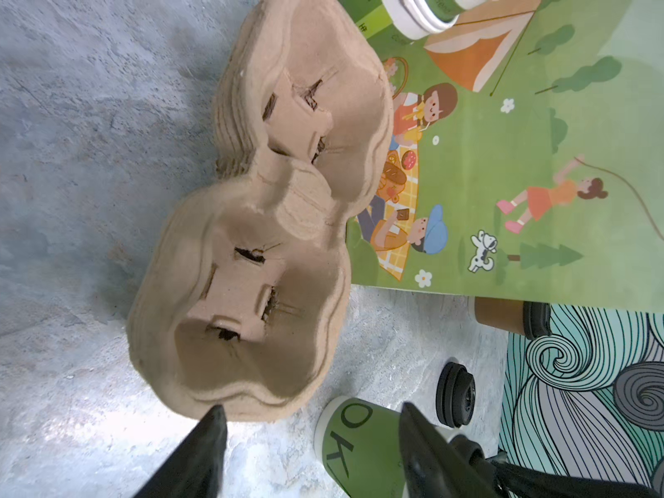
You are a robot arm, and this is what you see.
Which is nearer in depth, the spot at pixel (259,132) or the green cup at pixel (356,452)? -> the spot at pixel (259,132)
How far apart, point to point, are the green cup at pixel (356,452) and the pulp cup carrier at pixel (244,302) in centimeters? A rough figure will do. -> roughly 15 centimetres
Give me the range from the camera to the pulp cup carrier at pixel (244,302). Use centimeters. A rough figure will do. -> roughly 17 centimetres
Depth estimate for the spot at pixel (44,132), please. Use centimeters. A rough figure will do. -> roughly 13 centimetres
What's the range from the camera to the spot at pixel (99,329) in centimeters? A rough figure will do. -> roughly 14 centimetres
